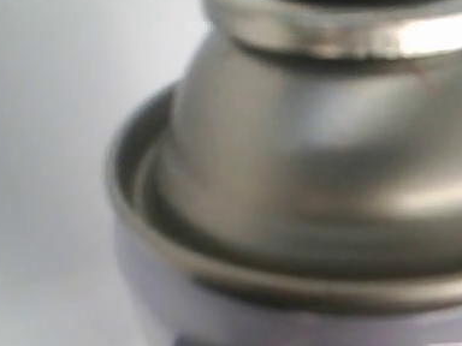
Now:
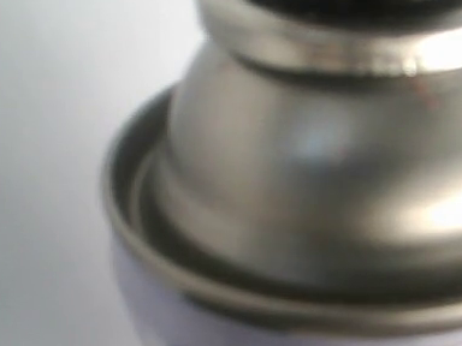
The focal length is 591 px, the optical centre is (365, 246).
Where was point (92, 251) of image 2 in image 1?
[68, 151]
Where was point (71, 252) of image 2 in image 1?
[49, 146]
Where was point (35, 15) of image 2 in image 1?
out of view
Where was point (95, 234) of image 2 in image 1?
[76, 137]
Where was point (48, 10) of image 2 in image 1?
out of view
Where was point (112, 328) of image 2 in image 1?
[66, 228]
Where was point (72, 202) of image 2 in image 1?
[64, 101]
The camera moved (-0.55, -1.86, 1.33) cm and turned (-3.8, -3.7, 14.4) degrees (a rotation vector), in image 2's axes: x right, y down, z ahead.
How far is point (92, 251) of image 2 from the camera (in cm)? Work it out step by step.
In image 1: (68, 151)
Lens distortion: small
With the camera's turn undone = (68, 151) rotated by (3.8, 3.7, -14.4) degrees = (93, 185)
Parallax in y = 185 - 251 = -66 px
Pixels from centre = 185 - 246 = -61 px
Depth = (focal length * move down - pixels from centre * move ahead) / parallax = (591 * (-1.86) - (-61) * 1.33) / (-66) = (-1099.26 - (-81.13)) / (-66) = -1018.13 / (-66) = 15.4 cm
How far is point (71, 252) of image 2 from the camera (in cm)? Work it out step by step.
In image 1: (49, 146)
Lens distortion: small
With the camera's turn undone = (49, 146) rotated by (3.8, 3.7, -14.4) degrees = (74, 185)
Parallax in y = 185 - 252 = -67 px
Pixels from centre = 185 - 246 = -61 px
Depth = (focal length * move down - pixels from centre * move ahead) / parallax = (591 * (-1.86) - (-61) * 1.33) / (-67) = (-1099.26 - (-81.13)) / (-67) = -1018.13 / (-67) = 15.2 cm
